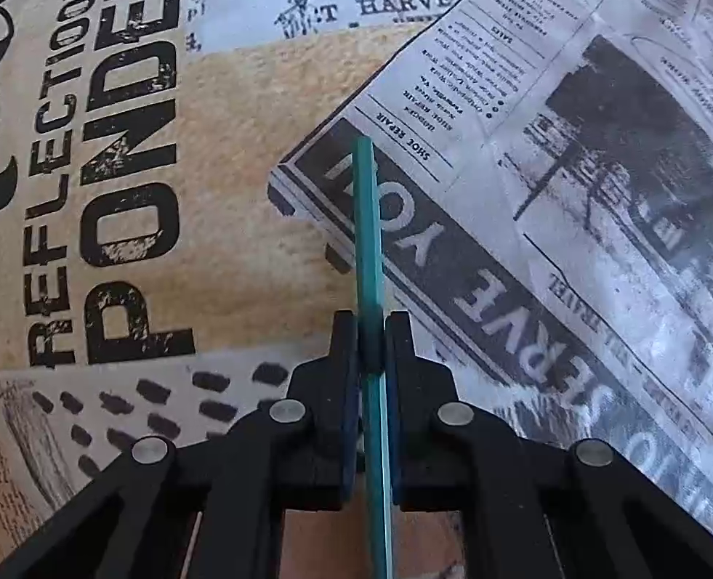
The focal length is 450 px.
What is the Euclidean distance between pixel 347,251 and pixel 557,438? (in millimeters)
90 mm.
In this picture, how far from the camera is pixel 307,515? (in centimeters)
12.5 cm.
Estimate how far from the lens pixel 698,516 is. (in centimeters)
12.1 cm.
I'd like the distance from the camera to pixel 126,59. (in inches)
5.8 in.
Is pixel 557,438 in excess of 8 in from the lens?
No.
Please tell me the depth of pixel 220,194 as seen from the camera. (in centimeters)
14.0 cm.
